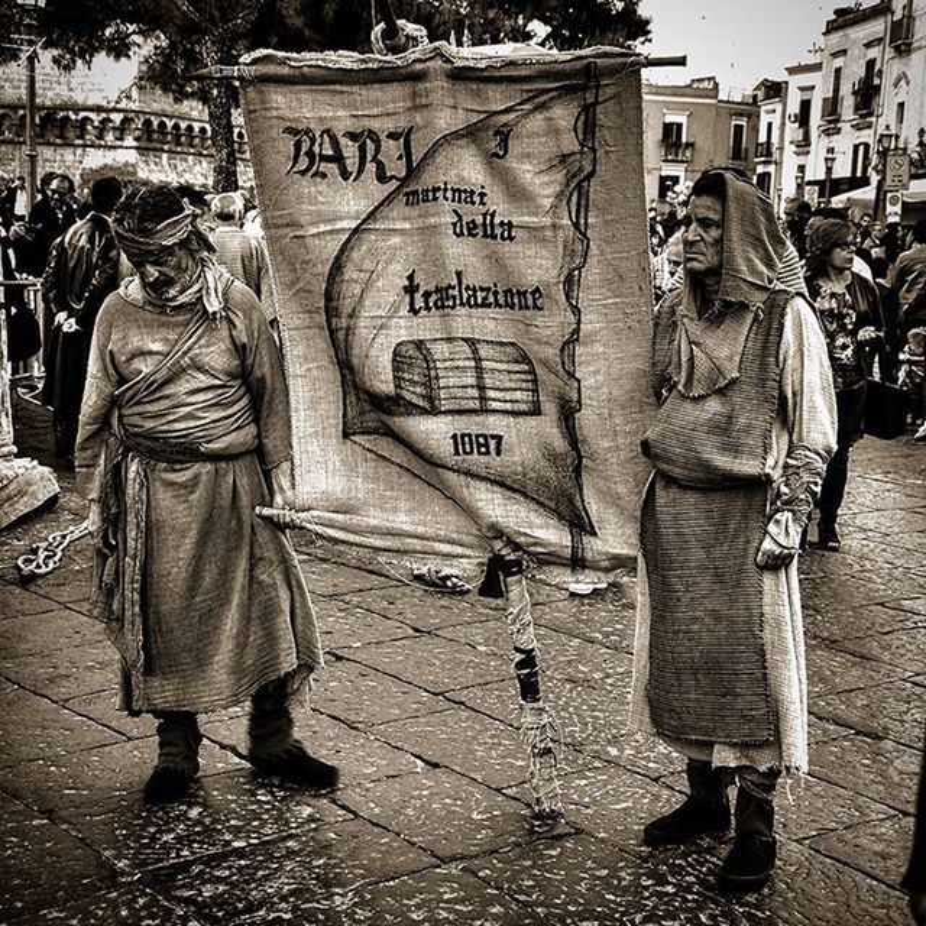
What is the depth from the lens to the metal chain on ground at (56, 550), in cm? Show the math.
Edges: (21, 578), (88, 520)
Physical span across the view ≈ 44.0 cm
Span in pixels = sqrt((88 - 21)^2 + (578 - 520)^2) = 89 px
Focal length ≈ 1450 px
Depth = focal length * physical span / span in pixels = 1450 * 44.0 / 89 = 716.9 cm
